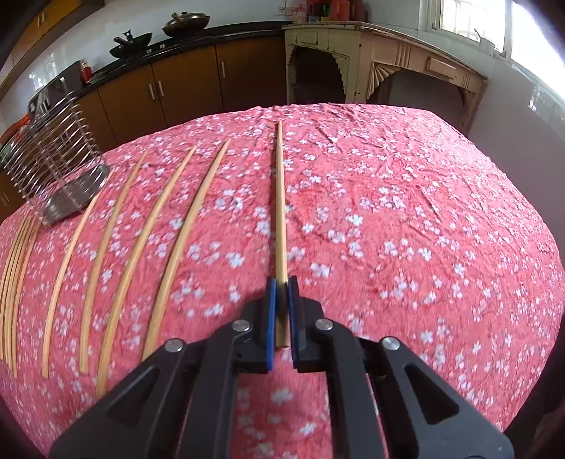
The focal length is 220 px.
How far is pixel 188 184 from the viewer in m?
0.191

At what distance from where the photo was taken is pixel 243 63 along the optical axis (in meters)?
0.952

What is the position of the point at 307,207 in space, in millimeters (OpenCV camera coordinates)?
(20, -18, 170)

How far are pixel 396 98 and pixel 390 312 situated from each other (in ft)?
5.357

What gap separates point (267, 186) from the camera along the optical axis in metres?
0.187

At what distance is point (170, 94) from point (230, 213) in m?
1.256

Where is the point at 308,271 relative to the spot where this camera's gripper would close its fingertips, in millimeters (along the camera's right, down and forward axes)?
(16, -11, 6)

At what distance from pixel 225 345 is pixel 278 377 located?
1.96 inches

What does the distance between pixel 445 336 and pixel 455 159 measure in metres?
0.273

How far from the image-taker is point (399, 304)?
0.386 feet

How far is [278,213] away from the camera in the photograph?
164mm

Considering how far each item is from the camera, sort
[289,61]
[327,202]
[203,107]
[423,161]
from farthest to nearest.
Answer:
[203,107] > [289,61] > [423,161] > [327,202]

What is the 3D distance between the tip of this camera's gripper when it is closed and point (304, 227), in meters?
0.049

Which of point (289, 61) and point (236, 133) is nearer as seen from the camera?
point (236, 133)

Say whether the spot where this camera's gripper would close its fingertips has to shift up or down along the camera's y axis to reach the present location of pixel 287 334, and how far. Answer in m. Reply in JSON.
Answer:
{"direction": "down", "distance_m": 0.021}

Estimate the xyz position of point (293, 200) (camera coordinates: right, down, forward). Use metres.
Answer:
(0.009, -0.024, 0.175)

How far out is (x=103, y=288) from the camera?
0.123 meters

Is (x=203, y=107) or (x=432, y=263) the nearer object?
(x=432, y=263)

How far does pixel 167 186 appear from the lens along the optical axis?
0.186m

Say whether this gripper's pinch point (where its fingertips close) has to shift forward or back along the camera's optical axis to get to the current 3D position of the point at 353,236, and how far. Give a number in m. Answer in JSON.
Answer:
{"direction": "forward", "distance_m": 0.023}

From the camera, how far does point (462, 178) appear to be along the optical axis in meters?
0.204

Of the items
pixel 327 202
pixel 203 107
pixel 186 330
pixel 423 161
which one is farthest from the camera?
pixel 203 107

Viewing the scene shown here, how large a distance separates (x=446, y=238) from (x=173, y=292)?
0.218m

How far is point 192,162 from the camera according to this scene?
21.5cm

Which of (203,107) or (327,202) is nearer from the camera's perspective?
(327,202)

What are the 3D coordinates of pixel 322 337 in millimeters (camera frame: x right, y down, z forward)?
(16, 41, 75)

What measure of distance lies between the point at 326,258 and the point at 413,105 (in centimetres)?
150.1
